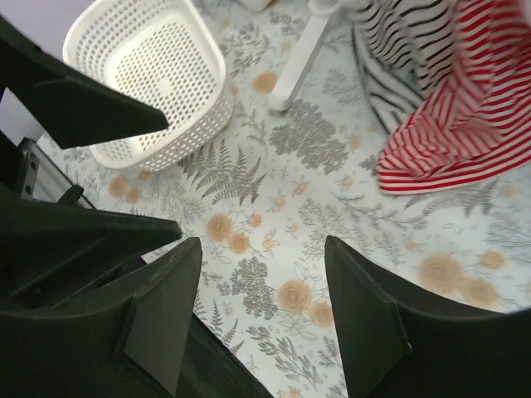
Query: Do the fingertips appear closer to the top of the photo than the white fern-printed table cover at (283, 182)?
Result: No.
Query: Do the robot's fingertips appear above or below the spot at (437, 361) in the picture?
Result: Above.
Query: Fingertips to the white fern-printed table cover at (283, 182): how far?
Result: 31.4 centimeters.
